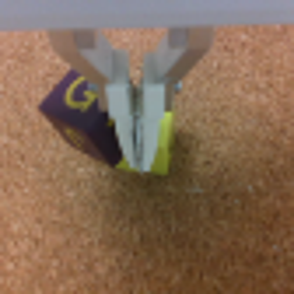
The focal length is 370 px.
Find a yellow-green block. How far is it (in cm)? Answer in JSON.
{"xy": [162, 159], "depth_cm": 21.2}
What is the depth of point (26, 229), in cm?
21.3
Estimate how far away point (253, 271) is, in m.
0.193
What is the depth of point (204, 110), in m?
0.247
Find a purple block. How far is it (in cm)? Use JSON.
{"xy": [71, 110], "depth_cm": 17.8}
